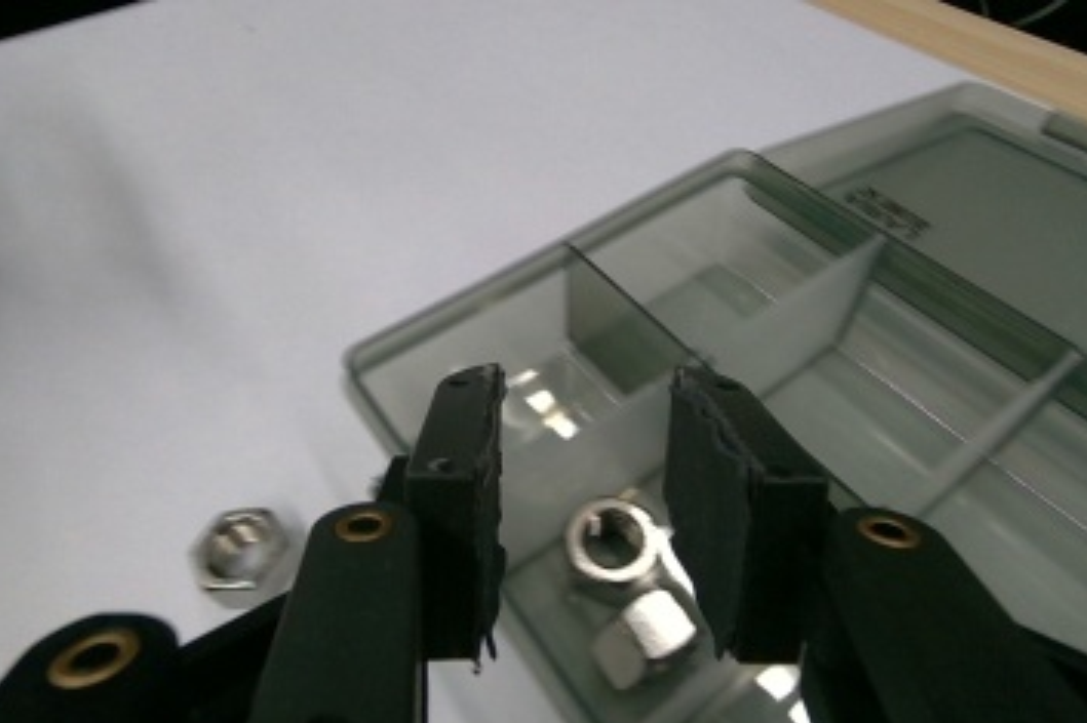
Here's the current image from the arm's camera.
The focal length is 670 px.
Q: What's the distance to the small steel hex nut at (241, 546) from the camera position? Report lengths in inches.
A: Close to 6.5 inches.
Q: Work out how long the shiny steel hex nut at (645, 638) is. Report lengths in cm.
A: My estimate is 2.1 centimeters.
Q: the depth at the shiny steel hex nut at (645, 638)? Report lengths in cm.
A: 13.5 centimeters, roughly.
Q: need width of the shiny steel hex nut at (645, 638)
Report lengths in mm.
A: 15 millimeters, roughly.
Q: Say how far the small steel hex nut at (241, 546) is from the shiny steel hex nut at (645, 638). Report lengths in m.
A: Around 0.099 meters, point to point.
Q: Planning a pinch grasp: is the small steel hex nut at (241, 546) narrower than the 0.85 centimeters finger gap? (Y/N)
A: N.
